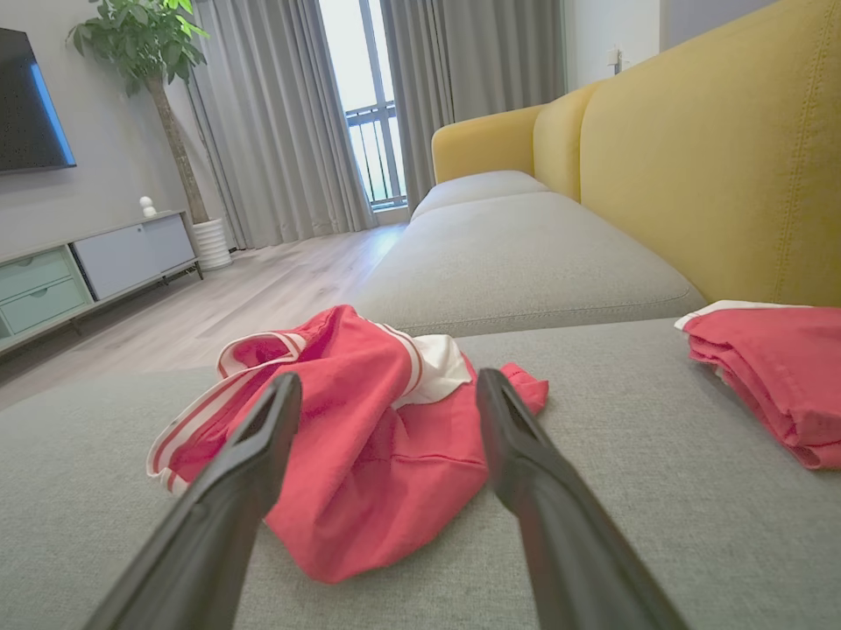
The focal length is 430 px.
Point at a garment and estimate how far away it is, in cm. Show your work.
Position in the image: (364, 421)
Edges: (275, 533), (400, 332)
Size in pixels = sqrt((400 - 275)^2 + (533 - 332)^2) = 237 px
True size ≈ 13.3 cm
Depth = focal length * true size / size in pixels = 430 * 13.3 / 237 = 24.1 cm
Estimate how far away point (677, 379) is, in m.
0.317
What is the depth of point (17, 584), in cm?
25.8
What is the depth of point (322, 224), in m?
3.942
